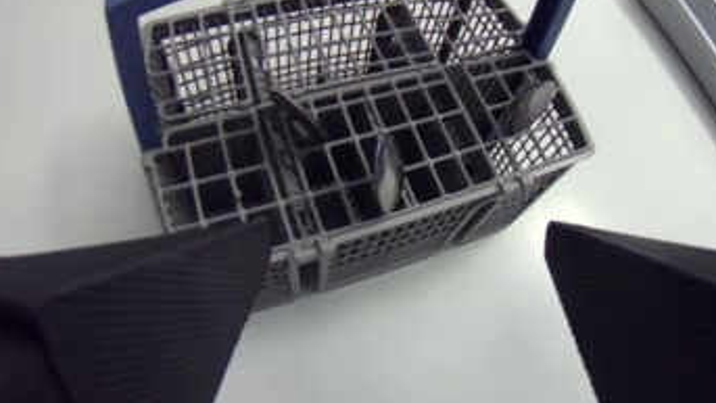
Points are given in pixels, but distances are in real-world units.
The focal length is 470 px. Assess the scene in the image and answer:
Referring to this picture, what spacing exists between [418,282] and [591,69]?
0.915ft

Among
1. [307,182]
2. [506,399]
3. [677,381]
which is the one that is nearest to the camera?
[677,381]

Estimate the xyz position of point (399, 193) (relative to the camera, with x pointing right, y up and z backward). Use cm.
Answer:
(1.9, 0.4, -21.4)

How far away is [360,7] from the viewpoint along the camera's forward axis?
25.0cm

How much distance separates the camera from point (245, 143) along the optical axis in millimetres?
212

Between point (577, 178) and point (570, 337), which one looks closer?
point (570, 337)

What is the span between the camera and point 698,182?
1.224ft

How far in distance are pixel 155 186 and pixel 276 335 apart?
0.456 ft

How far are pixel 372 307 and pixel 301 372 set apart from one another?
6.4 centimetres

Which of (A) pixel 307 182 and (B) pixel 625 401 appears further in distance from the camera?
(A) pixel 307 182

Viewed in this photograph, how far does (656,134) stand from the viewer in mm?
391

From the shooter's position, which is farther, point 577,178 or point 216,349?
point 577,178

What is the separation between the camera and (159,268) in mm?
69

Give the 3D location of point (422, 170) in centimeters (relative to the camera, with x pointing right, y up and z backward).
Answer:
(3.0, 1.5, -22.2)

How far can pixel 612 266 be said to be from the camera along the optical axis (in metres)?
0.08

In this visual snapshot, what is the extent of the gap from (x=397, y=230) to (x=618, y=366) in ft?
0.54

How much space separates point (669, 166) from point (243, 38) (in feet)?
1.27

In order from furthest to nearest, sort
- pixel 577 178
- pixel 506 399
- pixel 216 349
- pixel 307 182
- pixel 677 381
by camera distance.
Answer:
pixel 577 178, pixel 506 399, pixel 307 182, pixel 216 349, pixel 677 381

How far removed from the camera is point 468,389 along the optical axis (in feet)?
0.96

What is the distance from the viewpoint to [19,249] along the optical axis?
290 millimetres

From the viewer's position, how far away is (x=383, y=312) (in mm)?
308

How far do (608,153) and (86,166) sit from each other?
17.07 inches

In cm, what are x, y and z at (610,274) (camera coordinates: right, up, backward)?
(4.5, -1.5, -7.7)
